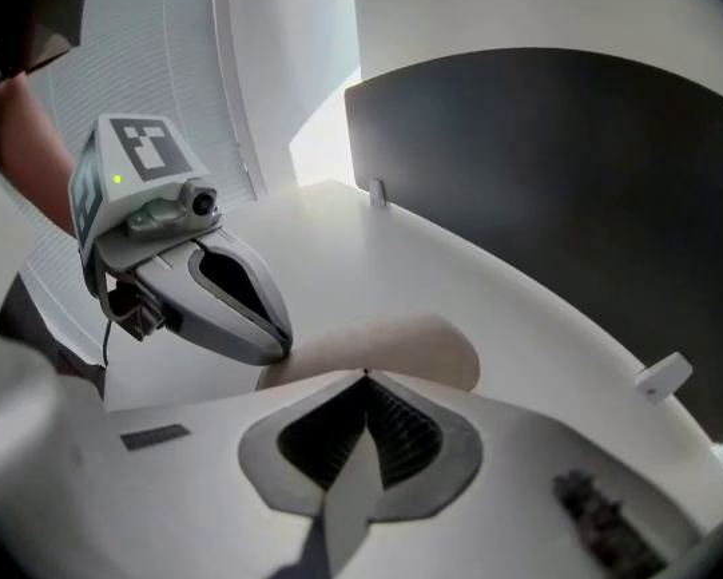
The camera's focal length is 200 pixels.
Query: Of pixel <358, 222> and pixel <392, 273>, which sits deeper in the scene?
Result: pixel <358, 222>
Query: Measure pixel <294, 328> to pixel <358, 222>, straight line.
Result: 9.4 inches
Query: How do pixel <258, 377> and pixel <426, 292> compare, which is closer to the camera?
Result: pixel <258, 377>
